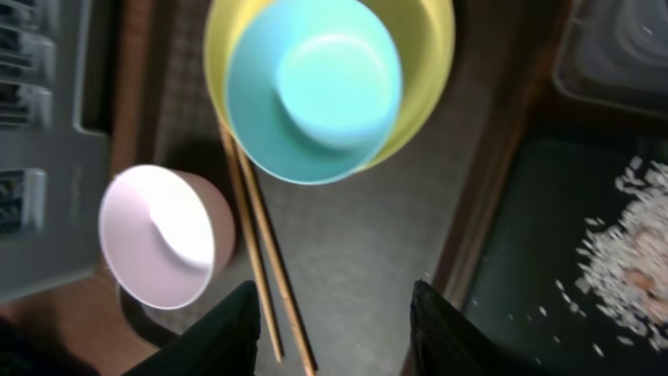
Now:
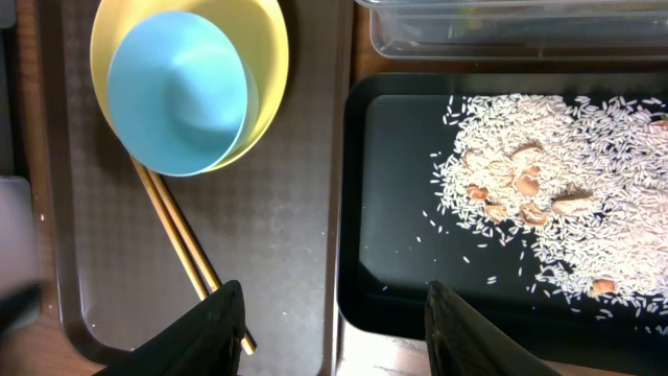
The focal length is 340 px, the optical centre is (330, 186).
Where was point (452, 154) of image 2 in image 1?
[616, 225]
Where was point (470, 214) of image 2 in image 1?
[620, 302]
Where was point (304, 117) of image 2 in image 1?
[439, 141]
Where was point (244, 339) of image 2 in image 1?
[306, 362]
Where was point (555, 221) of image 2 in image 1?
out of view
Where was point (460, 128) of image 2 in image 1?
[638, 199]
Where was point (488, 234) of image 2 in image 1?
[639, 331]
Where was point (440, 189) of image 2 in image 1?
[588, 263]
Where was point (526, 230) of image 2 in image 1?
out of view
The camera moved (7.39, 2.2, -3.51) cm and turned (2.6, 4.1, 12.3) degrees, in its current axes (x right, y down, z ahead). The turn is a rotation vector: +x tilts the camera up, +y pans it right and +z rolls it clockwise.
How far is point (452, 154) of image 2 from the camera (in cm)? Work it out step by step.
In image 1: (616, 225)
Lens distortion: small
Without the rotation = (616, 225) rotated by (-2.6, -4.1, -12.3) degrees = (581, 182)
Disparity in x = 581 − 452 = 129 px
Pixels from centre = 581 − 330 = 251 px
Depth = (focal length × move right − pixels from centre × move ahead) / disparity = (340 × 7.39 − 251 × (-3.51)) / 129 = (2512.6 − (-881.01)) / 129 = 3393.61 / 129 = 26.3 cm
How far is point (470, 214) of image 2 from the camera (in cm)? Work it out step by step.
In image 1: (620, 302)
Lens distortion: small
Without the rotation = (620, 302) rotated by (-2.6, -4.1, -12.3) degrees = (602, 253)
Disparity in x = 602 − 470 = 132 px
Pixels from centre = 602 − 330 = 272 px
Depth = (focal length × move right − pixels from centre × move ahead) / disparity = (340 × 7.39 − 272 × (-3.51)) / 132 = (2512.6 − (-954.72)) / 132 = 3467.32 / 132 = 26.3 cm
